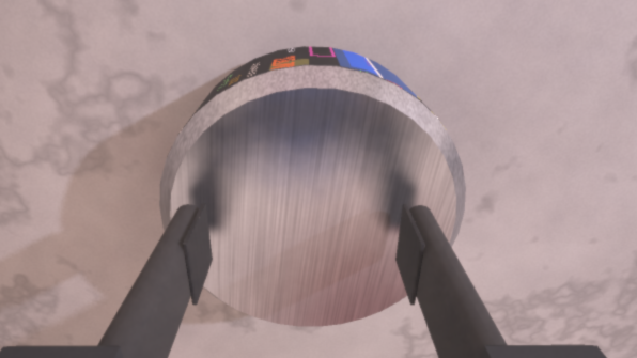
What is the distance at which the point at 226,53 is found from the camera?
0.381ft

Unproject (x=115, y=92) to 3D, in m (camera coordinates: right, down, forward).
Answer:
(-0.064, -0.027, 0.120)

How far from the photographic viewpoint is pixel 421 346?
182 millimetres

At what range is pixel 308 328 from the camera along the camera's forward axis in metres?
0.17

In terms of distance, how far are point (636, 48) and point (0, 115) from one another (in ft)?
0.66

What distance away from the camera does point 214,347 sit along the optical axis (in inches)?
6.97

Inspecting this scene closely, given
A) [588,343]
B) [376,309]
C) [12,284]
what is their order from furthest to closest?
[588,343] → [12,284] → [376,309]

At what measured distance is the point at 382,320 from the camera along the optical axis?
173 millimetres

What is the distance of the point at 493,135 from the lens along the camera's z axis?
0.13 m

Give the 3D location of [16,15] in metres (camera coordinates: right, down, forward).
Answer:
(-0.087, -0.047, 0.108)

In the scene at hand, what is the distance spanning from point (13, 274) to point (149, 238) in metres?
0.06

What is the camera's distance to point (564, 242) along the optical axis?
15.6cm

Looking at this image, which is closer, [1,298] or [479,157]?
[479,157]

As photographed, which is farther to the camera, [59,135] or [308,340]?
[308,340]

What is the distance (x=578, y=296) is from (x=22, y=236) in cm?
22.9

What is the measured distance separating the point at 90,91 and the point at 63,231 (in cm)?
5.9

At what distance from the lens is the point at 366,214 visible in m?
0.10
